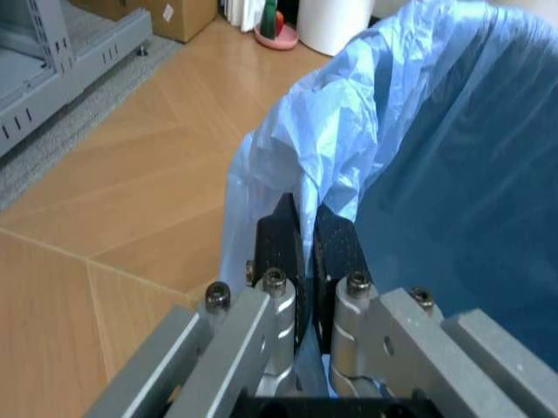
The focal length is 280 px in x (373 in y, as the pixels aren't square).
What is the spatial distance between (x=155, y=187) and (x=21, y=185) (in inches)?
10.28

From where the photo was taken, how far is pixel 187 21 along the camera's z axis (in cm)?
106.3

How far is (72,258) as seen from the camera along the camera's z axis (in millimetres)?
506

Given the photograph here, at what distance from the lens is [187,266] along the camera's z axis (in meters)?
0.535

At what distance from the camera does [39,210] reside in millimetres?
552

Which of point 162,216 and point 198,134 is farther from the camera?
point 198,134

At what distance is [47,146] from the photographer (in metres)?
0.654

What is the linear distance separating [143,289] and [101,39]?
0.620 metres

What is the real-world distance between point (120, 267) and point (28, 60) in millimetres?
489

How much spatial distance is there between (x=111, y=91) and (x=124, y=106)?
0.079 meters

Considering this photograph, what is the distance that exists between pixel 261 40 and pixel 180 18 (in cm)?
33.3

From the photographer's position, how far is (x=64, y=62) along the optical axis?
67.8 cm

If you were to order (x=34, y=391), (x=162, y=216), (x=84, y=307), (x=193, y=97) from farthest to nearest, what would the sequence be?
(x=193, y=97)
(x=162, y=216)
(x=84, y=307)
(x=34, y=391)

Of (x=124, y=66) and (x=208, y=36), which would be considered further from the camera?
(x=208, y=36)

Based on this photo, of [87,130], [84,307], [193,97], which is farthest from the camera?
[193,97]

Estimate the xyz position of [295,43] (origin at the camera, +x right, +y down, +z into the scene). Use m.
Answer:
(0.081, -0.561, 1.254)

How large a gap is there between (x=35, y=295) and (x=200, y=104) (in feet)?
1.846

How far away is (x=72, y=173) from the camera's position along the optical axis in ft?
2.033

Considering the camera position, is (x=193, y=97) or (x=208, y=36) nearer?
(x=193, y=97)

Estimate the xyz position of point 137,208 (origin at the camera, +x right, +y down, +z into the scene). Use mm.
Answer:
(-296, -4, 595)

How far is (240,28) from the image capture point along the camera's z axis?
1260mm

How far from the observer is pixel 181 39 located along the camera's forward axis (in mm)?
1075

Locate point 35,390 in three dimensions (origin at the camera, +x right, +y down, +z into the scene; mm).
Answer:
(-332, 185, 384)
